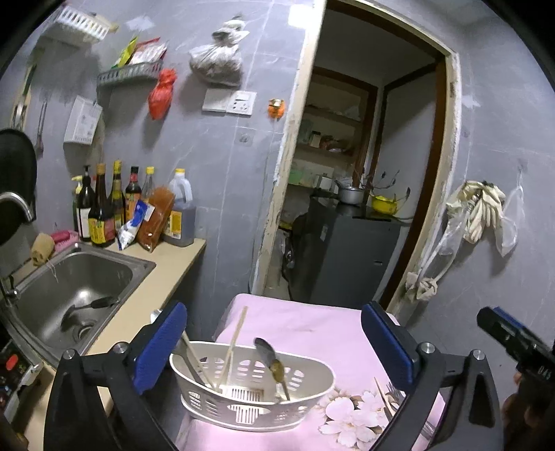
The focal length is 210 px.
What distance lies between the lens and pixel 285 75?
1.839 feet

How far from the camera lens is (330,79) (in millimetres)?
1556

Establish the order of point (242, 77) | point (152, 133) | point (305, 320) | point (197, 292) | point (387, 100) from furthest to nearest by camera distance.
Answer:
point (387, 100) → point (197, 292) → point (152, 133) → point (242, 77) → point (305, 320)

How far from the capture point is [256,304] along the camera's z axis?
0.50 meters

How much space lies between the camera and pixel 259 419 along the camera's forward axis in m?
0.20

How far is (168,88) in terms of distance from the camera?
50.9 centimetres

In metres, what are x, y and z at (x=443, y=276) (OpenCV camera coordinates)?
(0.799, 0.163, 0.767)

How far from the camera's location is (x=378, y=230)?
1182mm

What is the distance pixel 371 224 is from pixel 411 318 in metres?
0.59

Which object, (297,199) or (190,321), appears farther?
(297,199)

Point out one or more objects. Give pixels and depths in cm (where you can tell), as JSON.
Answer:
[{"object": "dark spoon", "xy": [272, 360], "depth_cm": 21.0}, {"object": "stainless steel sink", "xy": [74, 288]}, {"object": "white perforated plastic caddy", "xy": [253, 392], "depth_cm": 26.9}]

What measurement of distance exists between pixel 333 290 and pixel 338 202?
64.1 cm

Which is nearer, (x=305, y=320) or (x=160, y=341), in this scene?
(x=160, y=341)

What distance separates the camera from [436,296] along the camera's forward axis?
0.78m

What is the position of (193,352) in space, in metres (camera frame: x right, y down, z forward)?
(-0.091, 0.124, 0.206)

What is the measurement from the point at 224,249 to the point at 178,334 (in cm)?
70.7

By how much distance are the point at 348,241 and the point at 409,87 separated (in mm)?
1345

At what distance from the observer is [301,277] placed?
1568 millimetres
